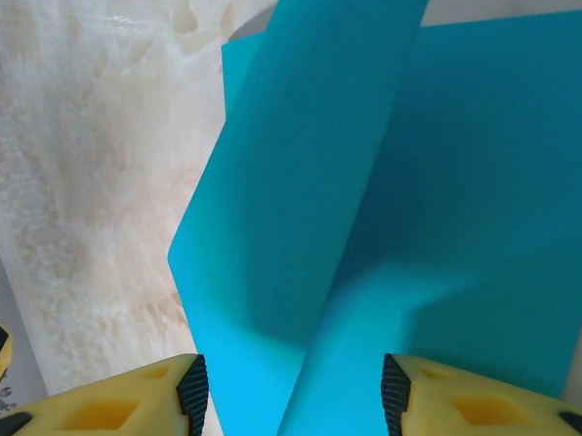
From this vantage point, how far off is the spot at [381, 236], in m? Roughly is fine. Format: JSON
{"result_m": 0.09}
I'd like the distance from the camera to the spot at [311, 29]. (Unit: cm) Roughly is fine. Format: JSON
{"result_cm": 9}
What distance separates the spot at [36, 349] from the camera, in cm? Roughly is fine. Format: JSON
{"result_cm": 52}
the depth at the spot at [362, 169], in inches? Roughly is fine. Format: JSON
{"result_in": 4}
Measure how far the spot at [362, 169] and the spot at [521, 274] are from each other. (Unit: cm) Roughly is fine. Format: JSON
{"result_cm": 4}
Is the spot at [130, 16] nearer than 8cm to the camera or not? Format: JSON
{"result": false}
